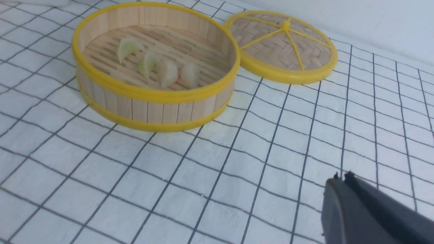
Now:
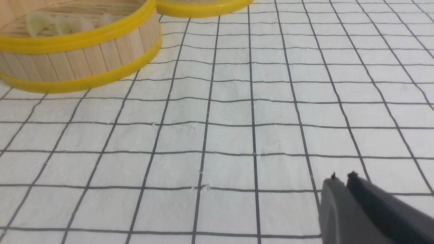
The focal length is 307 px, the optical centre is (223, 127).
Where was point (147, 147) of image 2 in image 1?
[191, 221]
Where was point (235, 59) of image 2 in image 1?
[292, 144]
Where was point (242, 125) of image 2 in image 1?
[282, 229]
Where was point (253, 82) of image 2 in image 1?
[304, 180]
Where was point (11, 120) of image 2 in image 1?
[80, 144]
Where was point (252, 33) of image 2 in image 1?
[316, 118]
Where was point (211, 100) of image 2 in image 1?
[260, 187]
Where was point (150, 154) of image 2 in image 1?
[192, 230]
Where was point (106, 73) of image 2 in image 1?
[175, 123]
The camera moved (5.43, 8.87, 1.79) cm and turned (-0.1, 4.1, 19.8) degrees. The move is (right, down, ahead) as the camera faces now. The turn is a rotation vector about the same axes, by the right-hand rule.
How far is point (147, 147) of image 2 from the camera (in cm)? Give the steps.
Match in image 1: (191, 221)
Lens distortion: small
Corrected for the turn = (191, 221) rotated by (0.1, -4.1, -19.8) degrees = (203, 230)
Shift in y = 230 - 147 = 83 px
Pixels from centre = 230 - 127 = 103 px
Depth = (focal length × move down - pixels from centre × move ahead) / shift = (307 × 8.87 - 103 × 1.79) / 83 = (2723.09 - 184.37) / 83 = 2538.72 / 83 = 30.6 cm
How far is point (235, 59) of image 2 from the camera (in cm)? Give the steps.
Match in image 1: (292, 144)
Lens distortion: small
Corrected for the turn = (292, 144) rotated by (0.1, -4.1, -19.8) degrees = (271, 123)
Shift in y = 123 - 59 = 64 px
Pixels from centre = 123 - 127 = -4 px
Depth = (focal length × move down - pixels from centre × move ahead) / shift = (307 × 8.87 - (-4) × 1.79) / 64 = (2723.09 - (-7.16)) / 64 = 2730.25 / 64 = 42.7 cm
